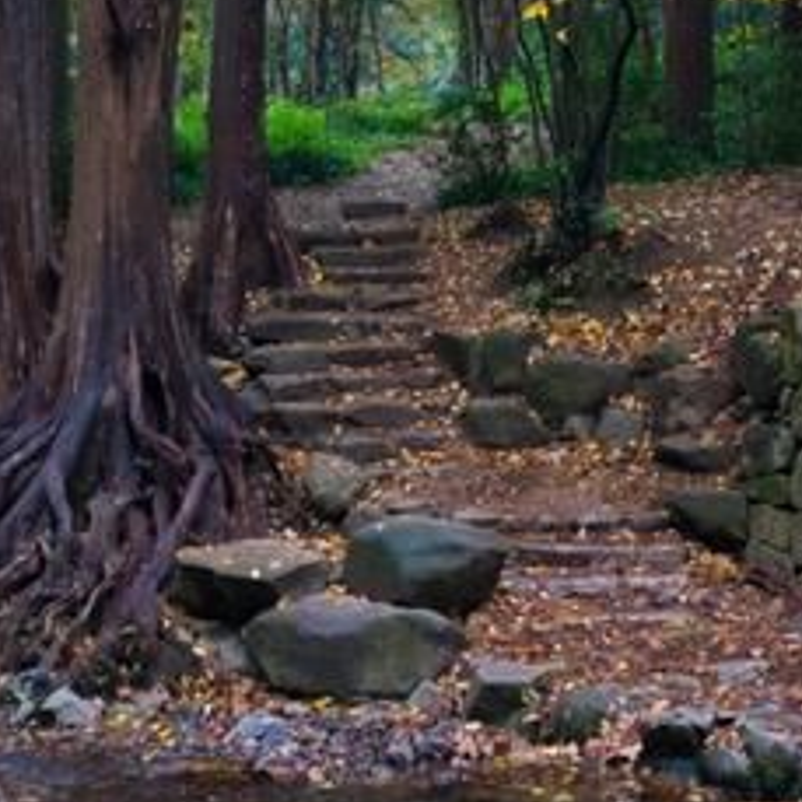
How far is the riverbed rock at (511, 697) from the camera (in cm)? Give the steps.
Endpoints: (466, 690), (543, 690)
Actual span ≈ 30.4 cm
Apparent span = 543 - 466 = 77 px
Focal length ≈ 2110 px
Distance = focal length · actual span / apparent span = 2110 · 30.4 / 77 = 833.0 cm
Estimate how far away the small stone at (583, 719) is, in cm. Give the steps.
Endpoints: (545, 715), (614, 714)
Actual span ≈ 26.7 cm
Apparent span = √((614 - 545)² + (715 - 714)²) = 69 px
Distance = focal length · actual span / apparent span = 2110 · 26.7 / 69 = 816.5 cm
